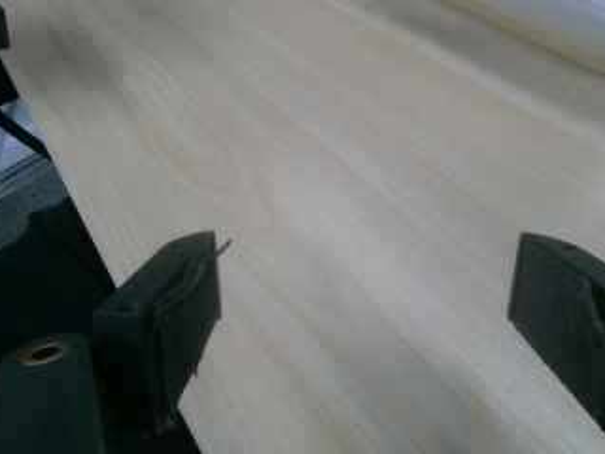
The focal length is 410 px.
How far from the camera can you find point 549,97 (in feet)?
0.605

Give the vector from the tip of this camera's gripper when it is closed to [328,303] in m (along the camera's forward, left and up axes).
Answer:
(0.038, 0.006, -0.021)

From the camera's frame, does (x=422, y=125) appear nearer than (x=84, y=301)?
Yes

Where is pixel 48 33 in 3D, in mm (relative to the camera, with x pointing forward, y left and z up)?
(306, 183, 140)

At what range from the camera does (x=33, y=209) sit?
113.5 cm

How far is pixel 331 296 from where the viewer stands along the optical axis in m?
0.151

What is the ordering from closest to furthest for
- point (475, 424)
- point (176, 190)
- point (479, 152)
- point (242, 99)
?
point (475, 424) < point (479, 152) < point (176, 190) < point (242, 99)

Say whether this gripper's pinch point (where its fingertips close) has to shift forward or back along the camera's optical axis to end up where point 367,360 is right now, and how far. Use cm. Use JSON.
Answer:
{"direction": "forward", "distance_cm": 2.4}

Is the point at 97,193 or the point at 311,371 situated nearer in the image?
the point at 311,371

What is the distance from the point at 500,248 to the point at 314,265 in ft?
0.228

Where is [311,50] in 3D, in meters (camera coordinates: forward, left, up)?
(0.238, -0.005, 0.103)

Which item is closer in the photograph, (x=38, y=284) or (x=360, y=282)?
(x=360, y=282)

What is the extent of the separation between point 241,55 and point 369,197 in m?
0.134

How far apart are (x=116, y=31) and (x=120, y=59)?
38 mm

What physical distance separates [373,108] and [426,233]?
0.250ft

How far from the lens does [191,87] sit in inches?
9.35

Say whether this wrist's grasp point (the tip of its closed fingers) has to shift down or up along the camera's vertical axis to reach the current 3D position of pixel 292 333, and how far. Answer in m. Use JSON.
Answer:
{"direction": "down", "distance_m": 0.031}

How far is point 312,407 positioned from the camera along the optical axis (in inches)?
5.15

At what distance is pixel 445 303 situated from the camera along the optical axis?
0.141 meters

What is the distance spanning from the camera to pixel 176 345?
7.3cm

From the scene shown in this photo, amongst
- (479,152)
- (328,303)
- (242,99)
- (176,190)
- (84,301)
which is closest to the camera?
(328,303)

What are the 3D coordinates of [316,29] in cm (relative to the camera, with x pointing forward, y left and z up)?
(24.9, -0.9, 12.0)

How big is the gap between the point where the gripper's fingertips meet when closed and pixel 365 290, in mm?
42

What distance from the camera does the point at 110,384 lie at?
0.219ft

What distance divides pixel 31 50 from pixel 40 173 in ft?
3.500

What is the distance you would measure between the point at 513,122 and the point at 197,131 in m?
0.154

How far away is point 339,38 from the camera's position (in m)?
0.239
